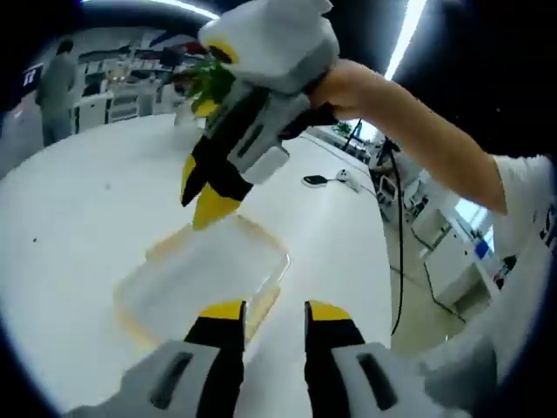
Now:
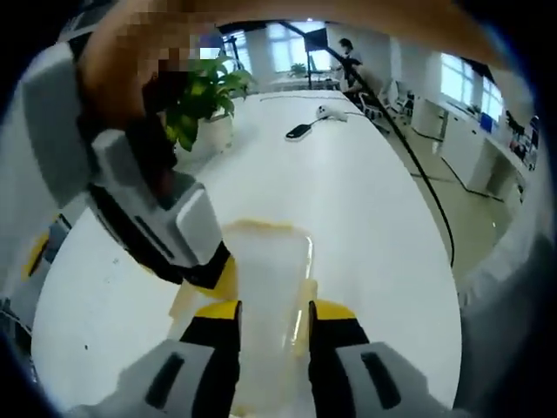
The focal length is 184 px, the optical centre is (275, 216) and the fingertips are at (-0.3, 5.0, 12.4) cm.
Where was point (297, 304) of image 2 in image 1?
[256, 302]
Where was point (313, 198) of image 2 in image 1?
[302, 234]
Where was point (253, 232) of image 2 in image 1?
[243, 229]
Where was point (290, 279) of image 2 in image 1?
[257, 278]
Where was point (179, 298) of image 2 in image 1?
[163, 245]
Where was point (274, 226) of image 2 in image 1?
[266, 234]
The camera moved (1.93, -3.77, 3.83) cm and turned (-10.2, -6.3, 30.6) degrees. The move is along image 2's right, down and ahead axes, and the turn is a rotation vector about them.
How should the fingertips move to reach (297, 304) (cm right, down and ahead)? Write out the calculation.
Match in image 1: (256, 302)
Lens distortion: small
With the camera's turn undone = (256, 302) rotated by (10.2, 6.3, -30.6) degrees = (311, 259)
Disparity in y = 259 − 304 = -45 px
Pixels from centre = 259 − 216 = 43 px
Depth = (focal length × move down − pixels from centre × move ahead) / disparity = (184 × (-3.77) − 43 × 3.83) / (-45) = (-693.68 − 164.69) / (-45) = -858.37 / (-45) = 19.1 cm
Right of the camera ≈ 2.5 cm
Down from the camera ≈ 10.0 cm
Offset = (right, down, depth) − fingertips = (2.5, 10.0, 19.1) − (-0.3, 5.0, 12.4) = (2.8, 5.0, 6.7) cm
Between the fingers? no
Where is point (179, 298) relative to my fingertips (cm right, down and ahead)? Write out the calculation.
Match in image 1: (163, 245)
Lens distortion: large, but it mostly cancels out here
With the camera's turn undone = (163, 245) rotated by (10.2, 6.3, -30.6) degrees = (211, 256)
Disparity in y = 256 − 298 = -42 px
Pixels from centre = 256 − 216 = 40 px
Depth = (focal length × move down − pixels from centre × move ahead) / disparity = (184 × (-3.77) − 40 × 3.83) / (-42) = (-693.68 − 153.2) / (-42) = -846.88 / (-42) = 20.2 cm
Right of the camera ≈ -12.7 cm
Down from the camera ≈ 10.9 cm
Offset = (right, down, depth) − fingertips = (-12.7, 10.9, 20.2) − (-0.3, 5.0, 12.4) = (-12.4, 5.9, 7.8) cm
Between the fingers? no
